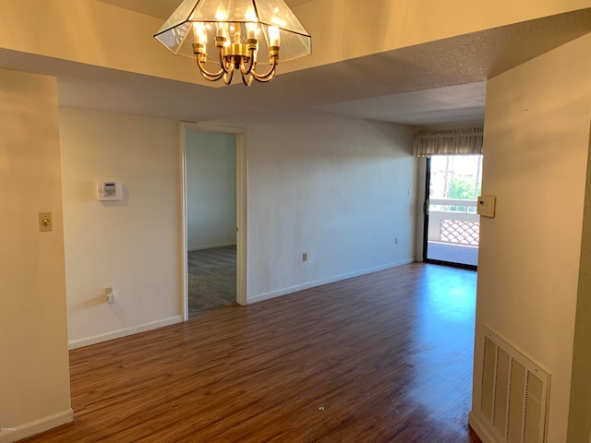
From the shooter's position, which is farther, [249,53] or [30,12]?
[30,12]

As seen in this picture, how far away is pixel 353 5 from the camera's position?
2.02 m

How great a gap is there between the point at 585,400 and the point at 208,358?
270 cm

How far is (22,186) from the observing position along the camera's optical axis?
2330 millimetres

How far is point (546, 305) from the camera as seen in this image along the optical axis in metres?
1.86

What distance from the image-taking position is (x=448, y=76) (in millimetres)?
2279

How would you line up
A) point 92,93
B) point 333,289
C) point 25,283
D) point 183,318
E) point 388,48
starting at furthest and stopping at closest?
point 333,289, point 183,318, point 92,93, point 25,283, point 388,48

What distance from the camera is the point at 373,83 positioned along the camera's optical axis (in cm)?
247

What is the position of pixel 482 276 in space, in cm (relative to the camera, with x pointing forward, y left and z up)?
(246, -113, -33)

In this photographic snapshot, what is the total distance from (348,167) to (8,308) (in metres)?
4.70

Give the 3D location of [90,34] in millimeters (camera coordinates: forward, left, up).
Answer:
(2086, 1043, 953)

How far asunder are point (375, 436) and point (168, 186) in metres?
2.97

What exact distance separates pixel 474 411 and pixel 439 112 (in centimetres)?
413

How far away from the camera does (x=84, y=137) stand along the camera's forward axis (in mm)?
3559

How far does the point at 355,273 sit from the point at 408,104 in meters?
2.71

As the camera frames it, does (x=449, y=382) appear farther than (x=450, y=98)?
No

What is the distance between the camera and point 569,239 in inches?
67.1

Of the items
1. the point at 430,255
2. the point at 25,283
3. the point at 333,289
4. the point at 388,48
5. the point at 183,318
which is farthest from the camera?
the point at 430,255

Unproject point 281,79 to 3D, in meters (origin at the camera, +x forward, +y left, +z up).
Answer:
(2.42, 0.08, 0.84)

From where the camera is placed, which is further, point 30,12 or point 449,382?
point 449,382

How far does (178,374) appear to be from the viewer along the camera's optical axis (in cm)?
323

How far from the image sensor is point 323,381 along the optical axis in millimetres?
3143

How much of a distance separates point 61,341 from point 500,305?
262 centimetres
